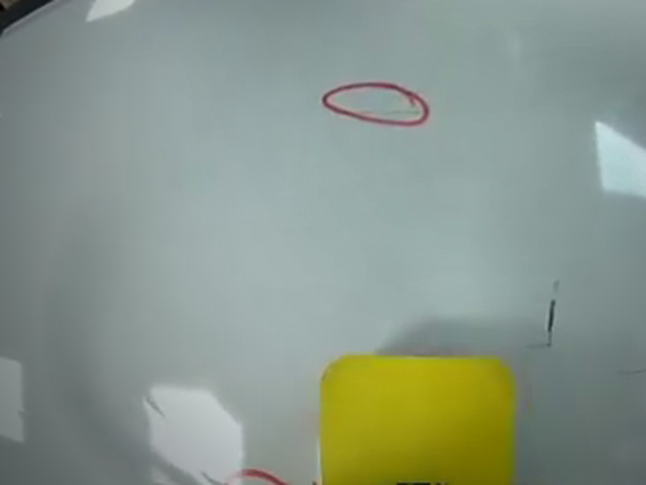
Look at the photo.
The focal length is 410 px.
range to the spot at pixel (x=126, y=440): 14.2 cm
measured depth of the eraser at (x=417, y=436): 8.3 cm
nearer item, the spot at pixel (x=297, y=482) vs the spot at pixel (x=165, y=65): The spot at pixel (x=297, y=482)
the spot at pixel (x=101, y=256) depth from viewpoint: 16.6 cm
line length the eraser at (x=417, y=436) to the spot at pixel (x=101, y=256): 15.2 cm
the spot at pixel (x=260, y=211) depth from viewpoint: 15.7 cm
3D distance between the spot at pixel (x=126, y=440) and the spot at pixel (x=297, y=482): 7.4 cm
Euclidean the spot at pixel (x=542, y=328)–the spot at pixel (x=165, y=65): 21.4 cm
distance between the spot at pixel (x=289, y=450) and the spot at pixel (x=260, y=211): 8.7 cm
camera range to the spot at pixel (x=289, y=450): 13.0 cm
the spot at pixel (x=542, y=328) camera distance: 12.7 cm
